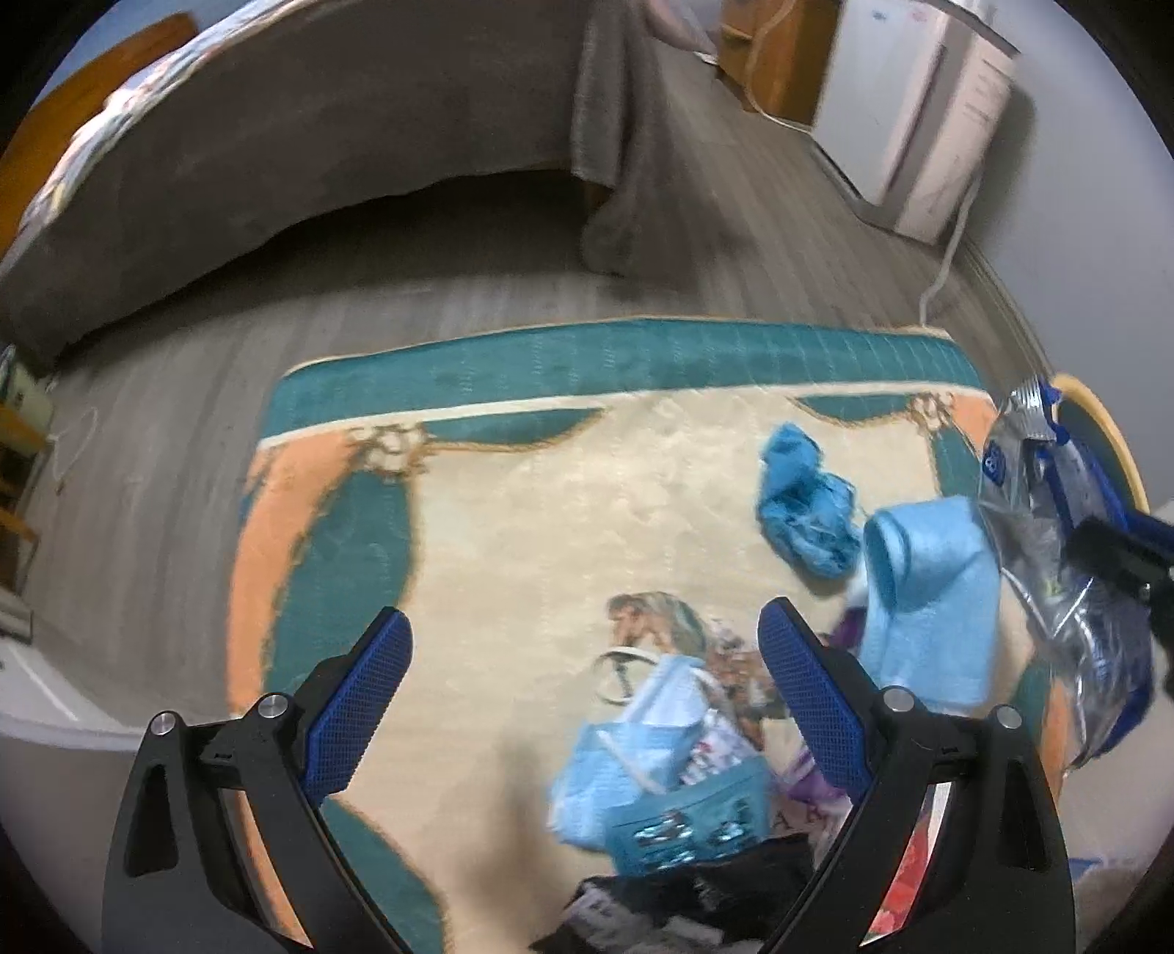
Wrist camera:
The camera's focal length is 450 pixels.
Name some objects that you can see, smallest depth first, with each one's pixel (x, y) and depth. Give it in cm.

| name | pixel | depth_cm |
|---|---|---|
| blue face mask | [610, 765] | 14.2 |
| light blue folded cloth | [805, 511] | 18.7 |

